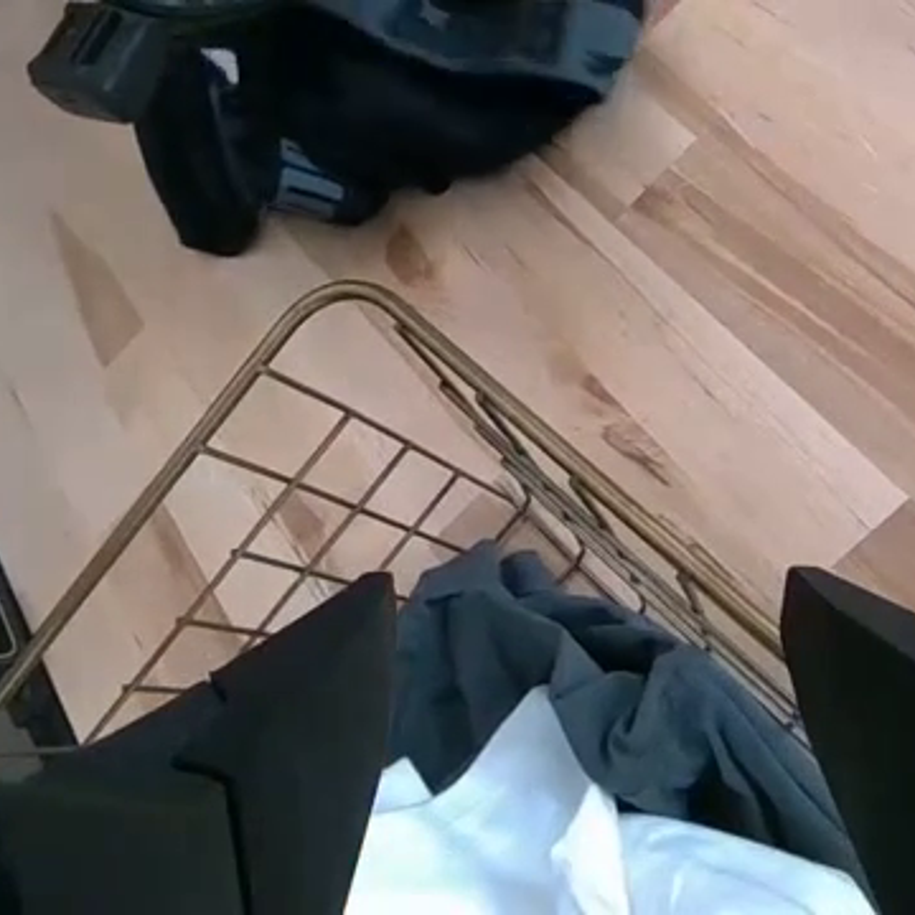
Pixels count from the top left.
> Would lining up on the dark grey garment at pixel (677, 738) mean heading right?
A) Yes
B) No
A)
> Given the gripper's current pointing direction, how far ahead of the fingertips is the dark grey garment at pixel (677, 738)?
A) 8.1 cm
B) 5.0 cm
A)
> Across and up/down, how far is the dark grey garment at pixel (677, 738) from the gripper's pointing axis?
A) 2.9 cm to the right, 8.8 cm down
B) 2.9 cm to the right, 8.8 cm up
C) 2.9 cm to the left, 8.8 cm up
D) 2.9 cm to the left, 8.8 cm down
A)
